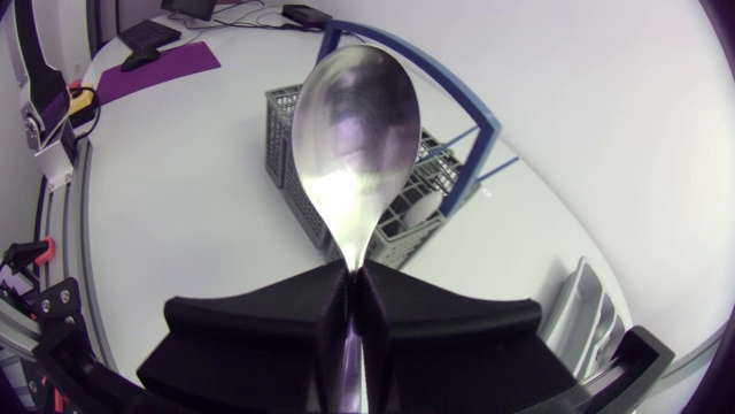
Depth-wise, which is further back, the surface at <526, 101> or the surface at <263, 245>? The surface at <526, 101>.
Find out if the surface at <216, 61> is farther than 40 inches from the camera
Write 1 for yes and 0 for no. 0
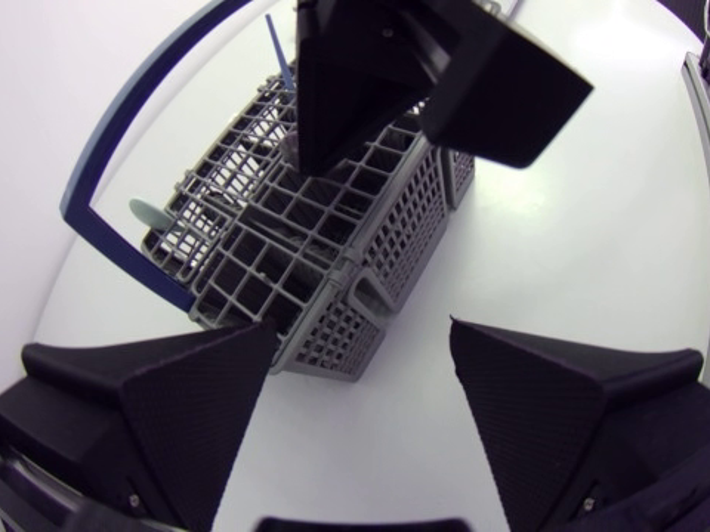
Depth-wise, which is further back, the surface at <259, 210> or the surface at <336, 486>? The surface at <336, 486>.
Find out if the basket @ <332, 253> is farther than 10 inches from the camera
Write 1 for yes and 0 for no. 0
